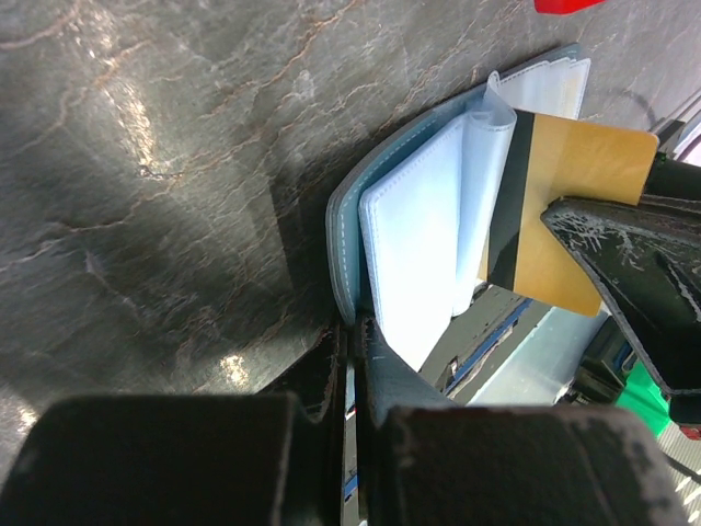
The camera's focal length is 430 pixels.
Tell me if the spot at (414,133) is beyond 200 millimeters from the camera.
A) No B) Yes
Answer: A) No
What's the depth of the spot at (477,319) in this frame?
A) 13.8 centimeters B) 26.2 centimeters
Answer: B) 26.2 centimeters
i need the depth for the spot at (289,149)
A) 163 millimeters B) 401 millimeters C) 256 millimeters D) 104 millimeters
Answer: D) 104 millimeters
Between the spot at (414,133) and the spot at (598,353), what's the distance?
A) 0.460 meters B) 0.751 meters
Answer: B) 0.751 meters
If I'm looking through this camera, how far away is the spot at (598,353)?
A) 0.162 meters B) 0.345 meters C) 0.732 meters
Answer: C) 0.732 meters
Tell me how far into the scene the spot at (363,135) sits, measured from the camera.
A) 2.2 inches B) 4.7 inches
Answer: B) 4.7 inches
